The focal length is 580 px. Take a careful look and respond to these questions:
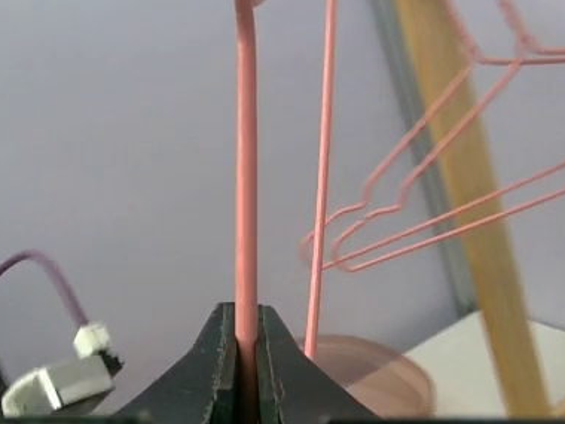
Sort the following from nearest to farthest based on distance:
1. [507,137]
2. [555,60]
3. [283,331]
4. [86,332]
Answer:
[283,331] < [86,332] < [555,60] < [507,137]

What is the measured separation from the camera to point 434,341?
1016mm

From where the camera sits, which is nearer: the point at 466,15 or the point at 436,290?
the point at 466,15

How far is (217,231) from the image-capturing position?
88.2 centimetres

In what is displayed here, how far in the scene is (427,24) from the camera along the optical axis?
52.1 centimetres

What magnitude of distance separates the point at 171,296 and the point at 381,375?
1.069 ft

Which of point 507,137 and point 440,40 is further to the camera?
point 507,137

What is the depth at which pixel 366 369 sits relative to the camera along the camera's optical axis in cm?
84.6

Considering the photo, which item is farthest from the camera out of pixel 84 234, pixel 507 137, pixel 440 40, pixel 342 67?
pixel 342 67

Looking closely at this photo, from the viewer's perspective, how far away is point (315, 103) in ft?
3.06

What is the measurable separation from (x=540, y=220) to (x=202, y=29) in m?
0.56

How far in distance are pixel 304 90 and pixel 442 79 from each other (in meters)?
0.41

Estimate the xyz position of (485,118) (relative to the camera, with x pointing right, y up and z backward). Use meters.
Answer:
(0.300, 0.138, -0.885)

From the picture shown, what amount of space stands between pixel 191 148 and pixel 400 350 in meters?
0.53

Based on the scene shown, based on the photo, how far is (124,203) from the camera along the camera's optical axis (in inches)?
32.28

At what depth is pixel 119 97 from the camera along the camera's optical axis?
80.4cm

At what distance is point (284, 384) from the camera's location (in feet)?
0.30

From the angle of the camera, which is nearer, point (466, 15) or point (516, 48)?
point (516, 48)

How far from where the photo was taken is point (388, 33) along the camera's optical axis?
967mm

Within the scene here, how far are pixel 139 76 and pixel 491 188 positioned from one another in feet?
1.63

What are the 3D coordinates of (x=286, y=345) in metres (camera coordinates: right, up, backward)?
(0.001, -0.025, -0.110)

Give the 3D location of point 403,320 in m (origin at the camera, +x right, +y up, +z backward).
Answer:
(0.216, -0.195, -1.047)

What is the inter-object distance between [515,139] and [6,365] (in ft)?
2.56
